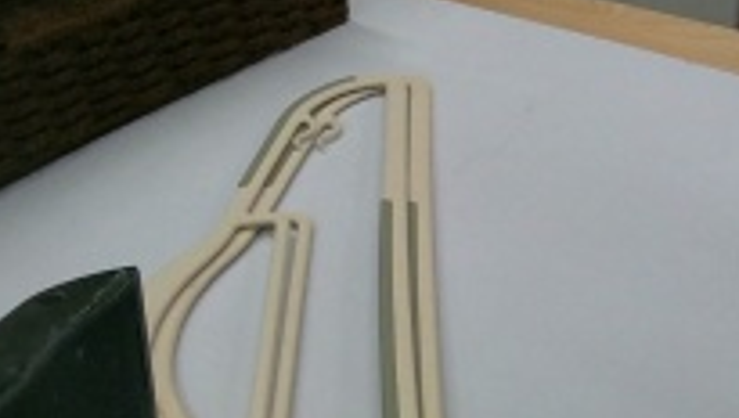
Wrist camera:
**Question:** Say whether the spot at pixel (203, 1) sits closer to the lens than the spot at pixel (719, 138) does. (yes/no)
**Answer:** No.

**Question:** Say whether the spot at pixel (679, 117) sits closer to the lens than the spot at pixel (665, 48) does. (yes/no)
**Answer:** Yes.

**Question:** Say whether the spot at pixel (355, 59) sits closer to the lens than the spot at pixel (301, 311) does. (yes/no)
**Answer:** No.

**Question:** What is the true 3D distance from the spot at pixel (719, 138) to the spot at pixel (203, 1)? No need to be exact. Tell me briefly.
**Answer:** roughly 31 centimetres

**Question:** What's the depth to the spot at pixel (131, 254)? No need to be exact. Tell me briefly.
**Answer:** I'd estimate 38 centimetres.

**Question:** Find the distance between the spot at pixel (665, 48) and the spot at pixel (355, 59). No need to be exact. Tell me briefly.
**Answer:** Around 20 centimetres, point to point.

